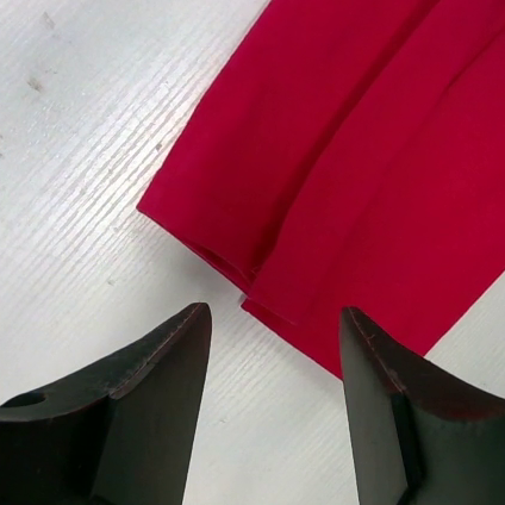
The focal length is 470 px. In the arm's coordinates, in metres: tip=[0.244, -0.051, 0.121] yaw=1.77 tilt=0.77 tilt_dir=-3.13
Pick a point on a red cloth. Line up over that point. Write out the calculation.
Red cloth: at (400, 123)
Going straight down, the gripper lands at: (251, 275)
Gap right in the picture ≈ 0.079 m
Gap up in the picture ≈ 0.078 m
Picture right, in the arm's axes = (cos(yaw), sin(yaw)) = (cos(1.77), sin(1.77)) = (-0.198, 0.980)
Picture up, in the arm's axes = (-sin(yaw), cos(yaw)) = (-0.980, -0.198)
Move = gap right · picture right + gap up · picture up = 0.079 · (-0.198, 0.980) + 0.078 · (-0.980, -0.198) = (-0.092, 0.062) m
Goal = tip + move = (0.244, -0.051) + (-0.092, 0.062) = (0.152, 0.011) m
Distance to move = √((-0.092)² + 0.062²) = 0.111 m
Lined up to begin with (within 0.02 m)? 0.111 ≥ 0.02, so no
